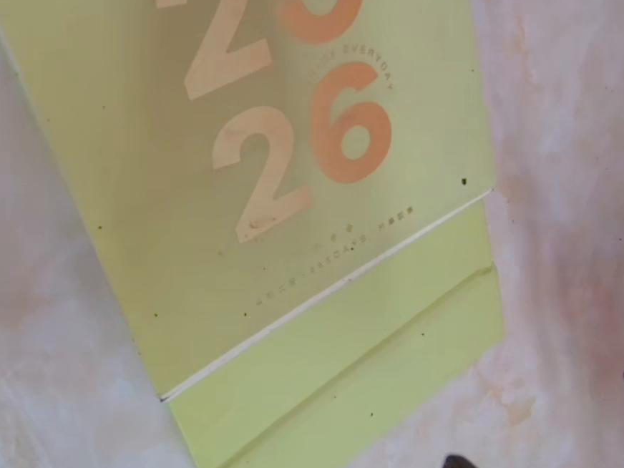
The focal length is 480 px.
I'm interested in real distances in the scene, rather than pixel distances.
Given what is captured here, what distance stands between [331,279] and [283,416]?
2.12 inches

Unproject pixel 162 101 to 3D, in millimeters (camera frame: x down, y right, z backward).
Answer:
(-35, -42, -127)

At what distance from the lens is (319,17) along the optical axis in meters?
0.152

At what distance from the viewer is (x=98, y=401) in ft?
0.490

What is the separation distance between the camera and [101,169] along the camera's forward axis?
119 mm

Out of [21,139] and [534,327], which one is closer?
[21,139]

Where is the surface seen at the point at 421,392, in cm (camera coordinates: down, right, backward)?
(6.5, 4.4, -23.6)

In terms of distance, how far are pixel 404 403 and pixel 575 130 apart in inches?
5.61

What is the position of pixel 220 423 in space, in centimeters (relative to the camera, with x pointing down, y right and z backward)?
(6.4, -3.4, -17.4)

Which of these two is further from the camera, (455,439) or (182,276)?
(455,439)

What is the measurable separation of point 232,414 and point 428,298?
0.097 m

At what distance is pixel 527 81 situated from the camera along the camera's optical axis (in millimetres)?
235

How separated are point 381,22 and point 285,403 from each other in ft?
0.433

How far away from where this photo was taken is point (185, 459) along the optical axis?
0.173 meters

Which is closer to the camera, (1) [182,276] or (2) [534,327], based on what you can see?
(1) [182,276]

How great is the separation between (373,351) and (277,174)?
0.091 m

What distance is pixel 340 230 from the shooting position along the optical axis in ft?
0.578

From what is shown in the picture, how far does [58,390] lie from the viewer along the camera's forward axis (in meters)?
0.141

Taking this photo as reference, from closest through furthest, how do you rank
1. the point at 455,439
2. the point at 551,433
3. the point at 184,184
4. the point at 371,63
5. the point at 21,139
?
the point at 21,139
the point at 184,184
the point at 371,63
the point at 455,439
the point at 551,433

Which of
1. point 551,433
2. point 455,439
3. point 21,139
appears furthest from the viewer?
point 551,433

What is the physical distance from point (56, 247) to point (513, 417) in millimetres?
245

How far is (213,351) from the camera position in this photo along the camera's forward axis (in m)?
0.154

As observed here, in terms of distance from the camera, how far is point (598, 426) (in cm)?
33.2
